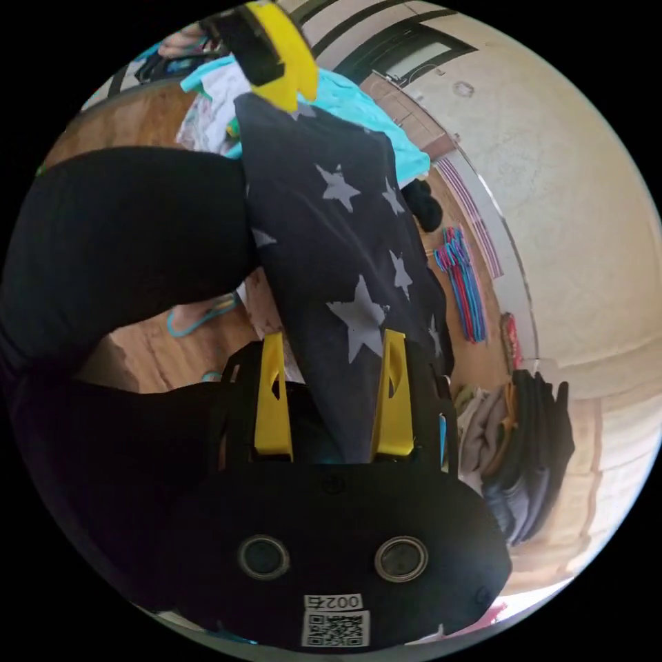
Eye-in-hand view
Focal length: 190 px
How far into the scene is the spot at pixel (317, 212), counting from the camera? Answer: Around 20.5 cm
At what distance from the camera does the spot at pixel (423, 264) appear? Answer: Around 38.3 cm
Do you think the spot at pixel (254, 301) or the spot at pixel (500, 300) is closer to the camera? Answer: The spot at pixel (254, 301)
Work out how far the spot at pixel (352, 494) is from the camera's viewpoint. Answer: Around 4.2 cm
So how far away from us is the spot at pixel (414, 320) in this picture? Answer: Around 30.9 cm
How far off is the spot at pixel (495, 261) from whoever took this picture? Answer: Around 153.8 cm
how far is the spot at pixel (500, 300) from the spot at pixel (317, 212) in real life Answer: Around 236.1 cm
